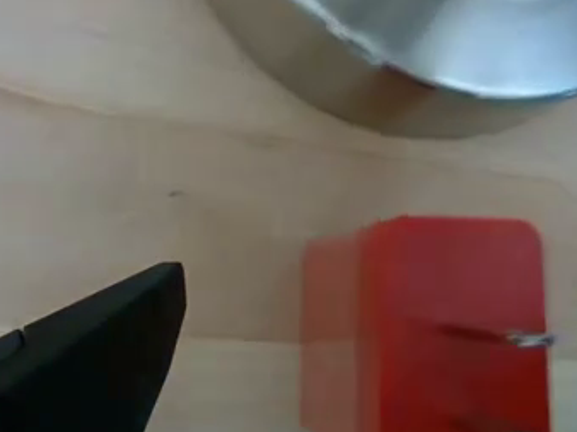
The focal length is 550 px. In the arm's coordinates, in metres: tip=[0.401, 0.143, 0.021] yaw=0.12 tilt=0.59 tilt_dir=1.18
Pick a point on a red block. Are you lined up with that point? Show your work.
Red block: pixel (437, 333)
Where the gripper would land: (382, 290)
Offset right in the image ≈ -0.004 m
Offset up in the image ≈ -0.006 m
Image right, in the arm's axes = (cos(yaw), sin(yaw)) = (cos(0.12), sin(0.12)) = (0.993, 0.120)
Image up, in the arm's axes = (-sin(yaw), cos(yaw)) = (-0.120, 0.993)
Move = offset right × image right + offset up × image up = -0.004 × (0.993, 0.120) + (-0.006) × (-0.120, 0.993) = (-0.003, -0.006) m
New position = tip + move = (0.401, 0.143) + (-0.003, -0.006) = (0.398, 0.137) m
Length of the move = √((-0.003)² + (-0.006)²) = 0.007 m
Lined up (within 0.02 m)? 0.007 < 0.02, so yes
